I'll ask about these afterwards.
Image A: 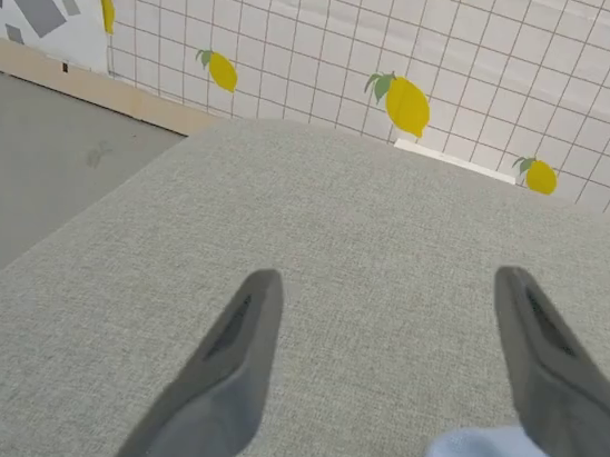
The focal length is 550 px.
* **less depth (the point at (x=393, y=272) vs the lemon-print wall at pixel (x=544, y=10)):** The point at (x=393, y=272)
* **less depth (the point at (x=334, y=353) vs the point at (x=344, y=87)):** The point at (x=334, y=353)
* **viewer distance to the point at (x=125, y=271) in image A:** 27 centimetres
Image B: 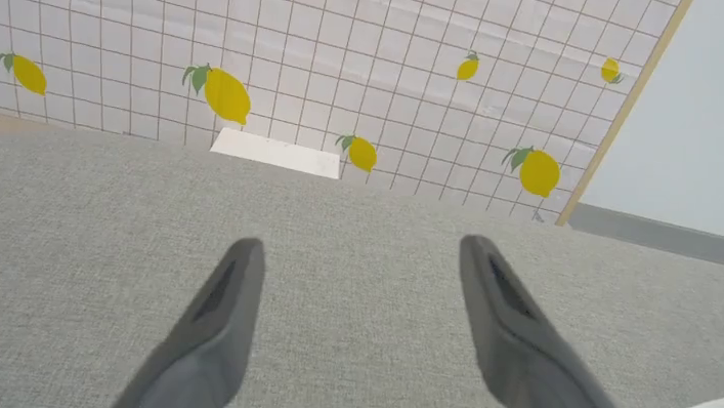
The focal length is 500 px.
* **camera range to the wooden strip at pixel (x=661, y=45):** 78 centimetres
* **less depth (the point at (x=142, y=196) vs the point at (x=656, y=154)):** The point at (x=142, y=196)
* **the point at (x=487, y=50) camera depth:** 79 centimetres
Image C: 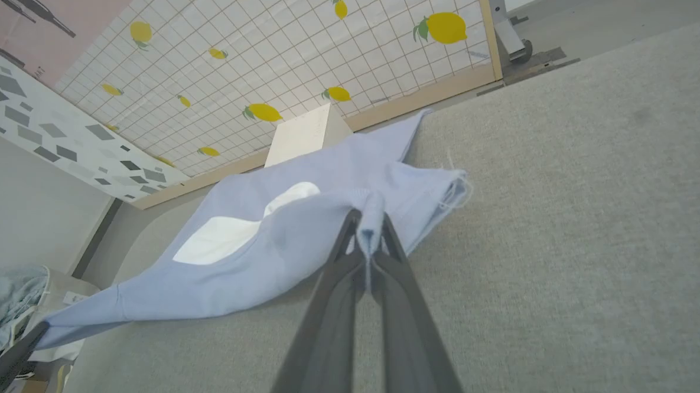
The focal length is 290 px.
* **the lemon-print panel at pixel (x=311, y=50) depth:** 69 centimetres
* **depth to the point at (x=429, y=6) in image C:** 58 centimetres
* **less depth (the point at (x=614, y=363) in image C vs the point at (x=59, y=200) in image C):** The point at (x=614, y=363) in image C
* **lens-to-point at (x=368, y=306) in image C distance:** 22 centimetres
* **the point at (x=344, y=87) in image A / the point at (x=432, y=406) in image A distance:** 73 centimetres
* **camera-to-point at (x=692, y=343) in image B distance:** 32 centimetres
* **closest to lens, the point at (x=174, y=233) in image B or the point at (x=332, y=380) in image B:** The point at (x=332, y=380) in image B
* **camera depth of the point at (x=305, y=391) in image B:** 21 centimetres
